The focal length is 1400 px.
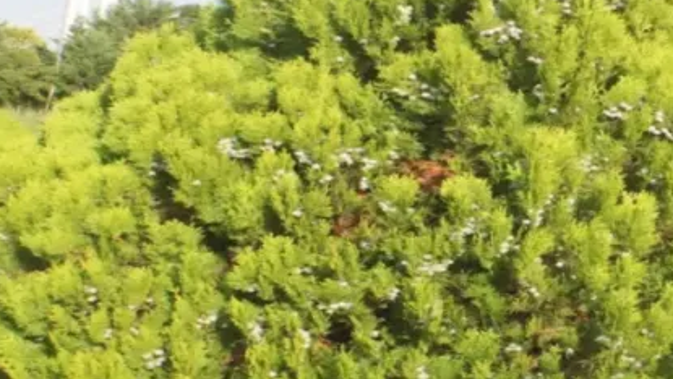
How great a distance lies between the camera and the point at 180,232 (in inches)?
166

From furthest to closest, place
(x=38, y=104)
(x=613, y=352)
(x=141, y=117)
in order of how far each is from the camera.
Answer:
1. (x=38, y=104)
2. (x=141, y=117)
3. (x=613, y=352)

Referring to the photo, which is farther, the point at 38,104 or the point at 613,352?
the point at 38,104

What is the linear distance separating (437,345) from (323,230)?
47cm

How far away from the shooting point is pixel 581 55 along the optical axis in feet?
13.0

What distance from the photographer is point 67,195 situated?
4.35m

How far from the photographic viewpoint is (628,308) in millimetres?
3691

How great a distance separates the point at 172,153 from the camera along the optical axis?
425 cm

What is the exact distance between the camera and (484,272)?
3899mm

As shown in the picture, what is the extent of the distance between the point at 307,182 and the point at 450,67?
54 centimetres

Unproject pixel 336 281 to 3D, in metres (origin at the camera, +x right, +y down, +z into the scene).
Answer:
(0.00, 0.26, 4.02)

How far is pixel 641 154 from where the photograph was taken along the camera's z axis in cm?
390

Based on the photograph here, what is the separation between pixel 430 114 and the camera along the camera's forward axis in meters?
4.12

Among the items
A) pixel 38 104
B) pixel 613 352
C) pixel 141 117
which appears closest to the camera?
pixel 613 352

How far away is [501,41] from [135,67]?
1.39 m

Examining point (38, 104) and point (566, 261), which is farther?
point (38, 104)

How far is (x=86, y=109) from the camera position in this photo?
16.8 feet

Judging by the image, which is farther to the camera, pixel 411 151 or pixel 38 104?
pixel 38 104

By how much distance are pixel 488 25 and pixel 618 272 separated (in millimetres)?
827

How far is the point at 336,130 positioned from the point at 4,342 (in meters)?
1.17

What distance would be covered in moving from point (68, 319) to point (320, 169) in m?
0.86

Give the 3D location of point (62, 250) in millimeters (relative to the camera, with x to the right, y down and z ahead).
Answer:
(-810, 182, 4293)

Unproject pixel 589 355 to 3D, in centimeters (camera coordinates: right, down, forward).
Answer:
(70, 46, 381)
